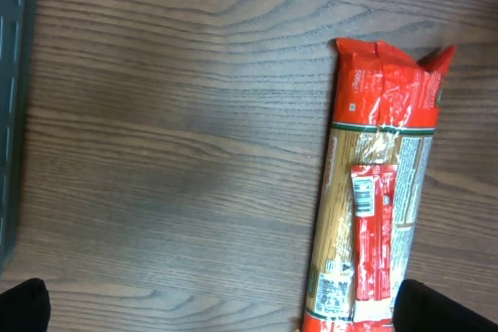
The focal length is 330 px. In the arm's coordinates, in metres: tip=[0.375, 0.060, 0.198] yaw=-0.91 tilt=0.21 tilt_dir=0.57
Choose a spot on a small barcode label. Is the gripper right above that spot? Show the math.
Small barcode label: pixel (363, 182)
Where the gripper would land: (211, 163)
Gap right in the image ~ 0.120 m
Gap up in the image ~ -0.006 m
Image right, in the arm's axes = (cos(yaw), sin(yaw)) = (cos(-0.91), sin(-0.91)) = (0.614, -0.790)
Image up, in the arm's axes = (-sin(yaw), cos(yaw)) = (0.790, 0.614)
Move = gap right * image right + gap up * image up = 0.120 * (0.614, -0.790) + (-0.006) * (0.790, 0.614) = (0.069, -0.098) m
New position = tip + move = (0.375, 0.060) + (0.069, -0.098) = (0.444, -0.038) m
Length of the move = sqrt(0.069**2 + (-0.098)**2) = 0.120 m
Lined up (within 0.02 m)? 0.120 >= 0.02, so no
